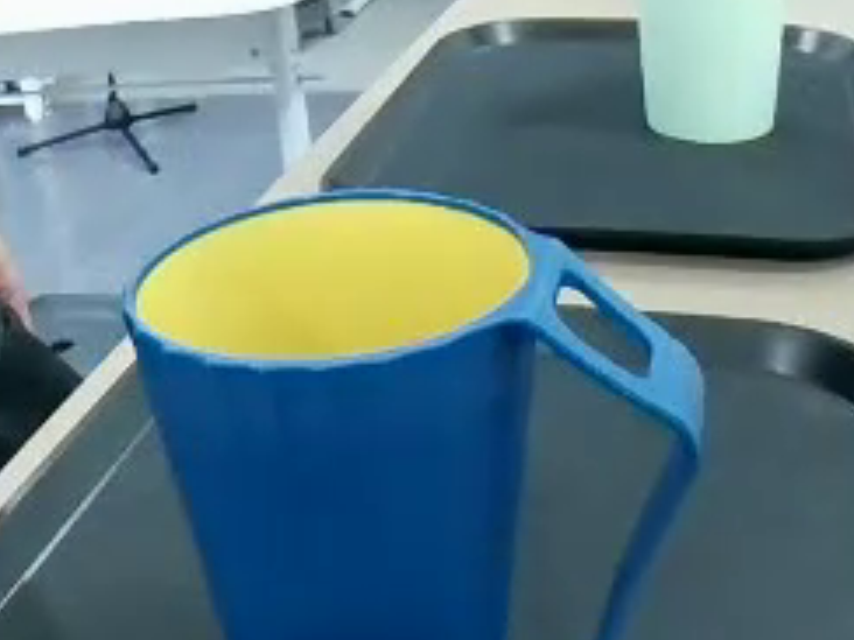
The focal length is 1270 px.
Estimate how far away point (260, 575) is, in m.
0.24
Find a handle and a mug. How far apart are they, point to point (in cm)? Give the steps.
Handle: pixel (673, 403), depth: about 22.0 cm
Mug: pixel (313, 386), depth: about 20.6 cm
Offset in the image plane: about 6.3 cm
Depth offset = 22.0 - 20.6 = 1.4 cm
Total distance = sqrt(offset in the image plane^2 + depth offset^2) = sqrt(6.3^2 + 1.4^2) = 6.5 cm
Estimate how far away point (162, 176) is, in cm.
308.4
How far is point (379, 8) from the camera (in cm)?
441.0
